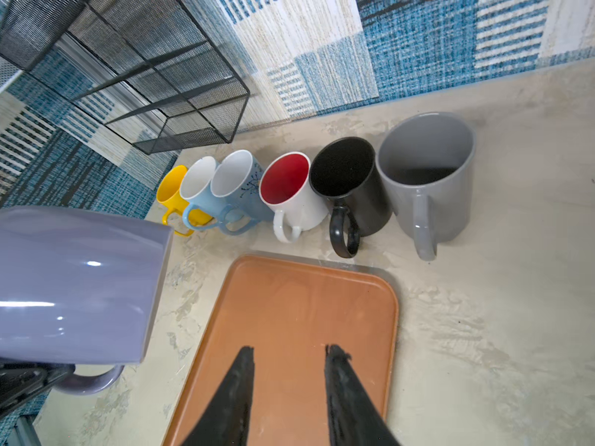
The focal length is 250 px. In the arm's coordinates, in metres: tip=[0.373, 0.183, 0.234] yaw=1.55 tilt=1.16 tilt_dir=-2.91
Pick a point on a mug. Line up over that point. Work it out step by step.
Mug: pixel (426, 154)
Where the gripper would land: (396, 393)
Offset right in the picture ≈ 0.093 m
Offset up in the picture ≈ 0.196 m
Picture right, in the arm's axes = (cos(yaw), sin(yaw)) = (cos(1.55), sin(1.55)) = (0.021, 1.000)
Picture up, in the arm's axes = (-sin(yaw), cos(yaw)) = (-1.000, 0.021)
Move = offset right × picture right + offset up × picture up = 0.093 × (0.021, 1.000) + 0.196 × (-1.000, 0.021) = (-0.194, 0.097) m
Target = tip + move = (0.373, 0.183) + (-0.194, 0.097) = (0.179, 0.280) m
Distance to move = √((-0.194)² + 0.097²) = 0.217 m
Lined up before the move (within 0.02 m)? 0.217 ≥ 0.02, so no
